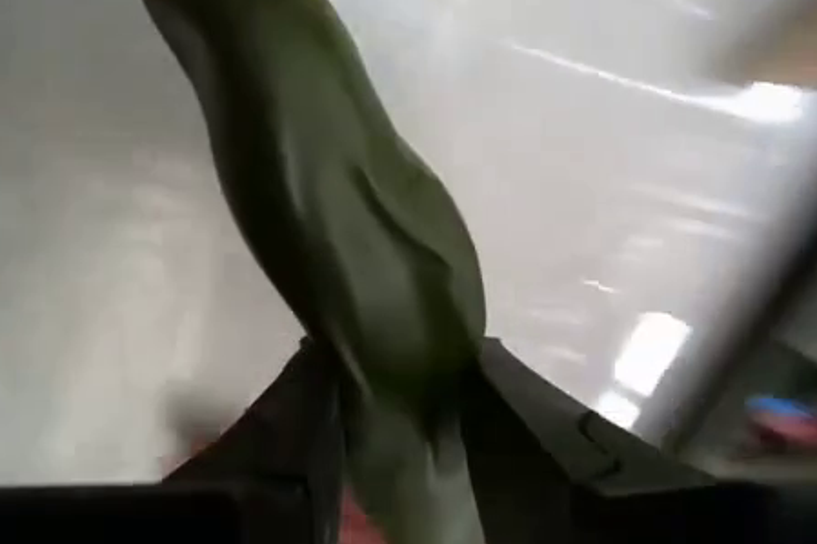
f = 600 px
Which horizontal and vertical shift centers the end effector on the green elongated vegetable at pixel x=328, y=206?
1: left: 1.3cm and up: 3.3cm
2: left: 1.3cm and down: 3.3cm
1: left: 1.3cm and up: 3.3cm
